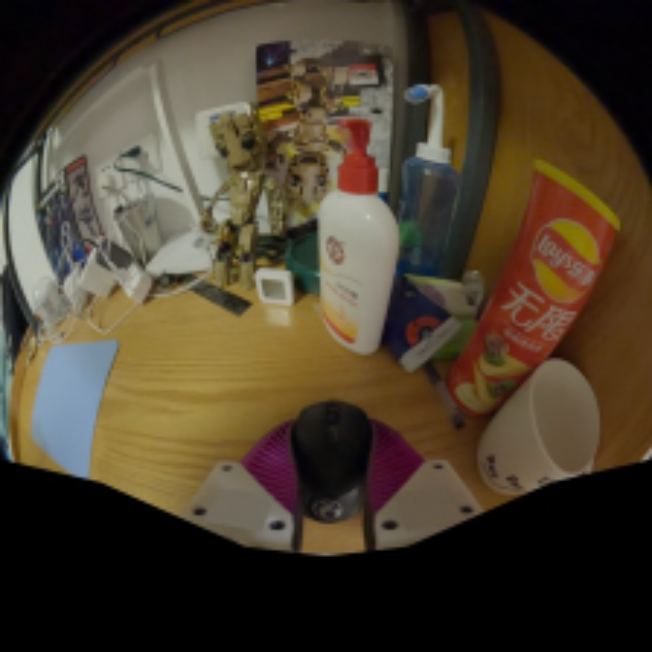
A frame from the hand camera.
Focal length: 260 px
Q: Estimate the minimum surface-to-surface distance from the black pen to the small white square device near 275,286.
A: 16.4 centimetres.
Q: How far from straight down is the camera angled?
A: 42 degrees.
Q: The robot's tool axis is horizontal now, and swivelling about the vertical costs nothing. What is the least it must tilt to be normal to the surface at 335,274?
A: 0 degrees.
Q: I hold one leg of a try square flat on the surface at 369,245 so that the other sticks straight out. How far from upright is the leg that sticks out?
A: 83 degrees.
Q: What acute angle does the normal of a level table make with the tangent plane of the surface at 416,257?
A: 1 degree.
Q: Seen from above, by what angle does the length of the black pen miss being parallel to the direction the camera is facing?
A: 15 degrees.
